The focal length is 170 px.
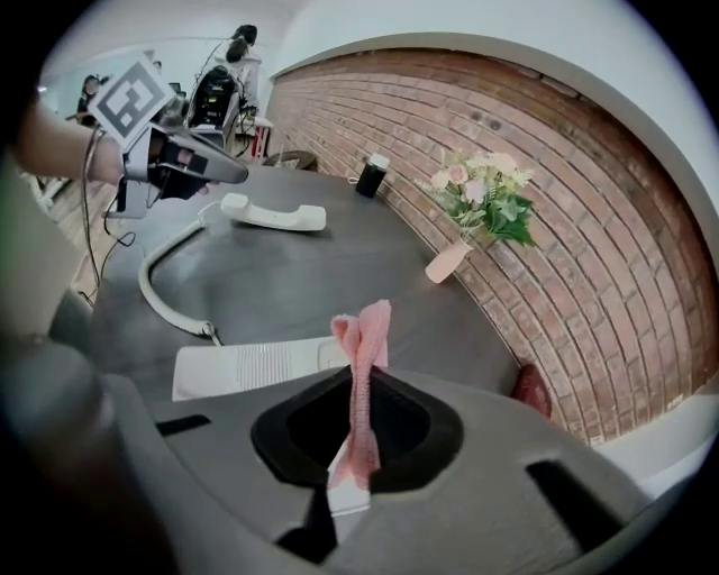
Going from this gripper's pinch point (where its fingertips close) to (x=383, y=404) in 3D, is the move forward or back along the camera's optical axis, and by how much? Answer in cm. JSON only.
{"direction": "back", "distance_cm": 2.6}

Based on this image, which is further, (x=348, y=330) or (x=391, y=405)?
(x=348, y=330)

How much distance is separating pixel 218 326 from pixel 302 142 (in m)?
1.69

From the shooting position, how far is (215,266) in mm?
203

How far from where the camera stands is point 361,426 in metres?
0.09

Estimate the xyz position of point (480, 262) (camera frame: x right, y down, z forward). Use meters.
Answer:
(0.359, -0.063, 0.451)

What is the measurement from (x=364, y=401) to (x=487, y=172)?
369mm

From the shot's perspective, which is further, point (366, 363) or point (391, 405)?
point (366, 363)

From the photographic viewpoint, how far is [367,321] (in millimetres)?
113

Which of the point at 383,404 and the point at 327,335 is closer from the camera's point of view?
the point at 383,404

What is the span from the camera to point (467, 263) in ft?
1.58

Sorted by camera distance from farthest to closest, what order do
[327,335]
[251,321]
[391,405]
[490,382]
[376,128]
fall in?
[376,128] → [490,382] → [327,335] → [251,321] → [391,405]

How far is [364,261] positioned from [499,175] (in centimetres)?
30.4

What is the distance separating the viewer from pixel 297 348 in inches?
5.79

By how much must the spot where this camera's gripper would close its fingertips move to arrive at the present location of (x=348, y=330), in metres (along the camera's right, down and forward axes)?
(-0.002, -0.021, 0.005)

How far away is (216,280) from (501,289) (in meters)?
0.65

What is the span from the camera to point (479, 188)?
24.5cm

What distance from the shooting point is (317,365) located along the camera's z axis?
0.14 m

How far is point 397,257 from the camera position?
16.50 inches

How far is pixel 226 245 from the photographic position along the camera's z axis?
232mm

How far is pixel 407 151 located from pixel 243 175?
63.0 centimetres

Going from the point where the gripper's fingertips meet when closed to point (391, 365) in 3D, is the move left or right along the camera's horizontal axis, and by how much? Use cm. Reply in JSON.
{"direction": "right", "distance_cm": 5.0}

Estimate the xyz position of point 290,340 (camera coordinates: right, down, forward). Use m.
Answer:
(-0.090, 0.072, 0.195)

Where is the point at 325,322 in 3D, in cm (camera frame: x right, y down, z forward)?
(-5.2, 5.6, 23.2)

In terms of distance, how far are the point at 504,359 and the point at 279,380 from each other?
0.54 meters

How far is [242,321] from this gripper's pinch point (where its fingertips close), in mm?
160

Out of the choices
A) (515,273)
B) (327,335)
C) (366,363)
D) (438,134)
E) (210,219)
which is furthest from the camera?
(438,134)
